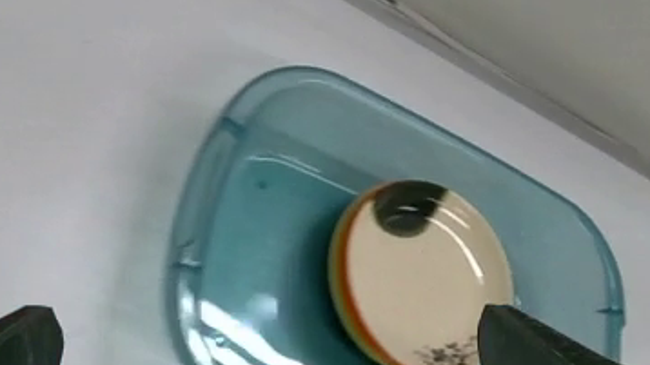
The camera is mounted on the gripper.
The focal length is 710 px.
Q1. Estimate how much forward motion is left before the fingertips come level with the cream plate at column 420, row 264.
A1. 10.0 in

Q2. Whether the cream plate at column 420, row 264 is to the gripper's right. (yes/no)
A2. Yes

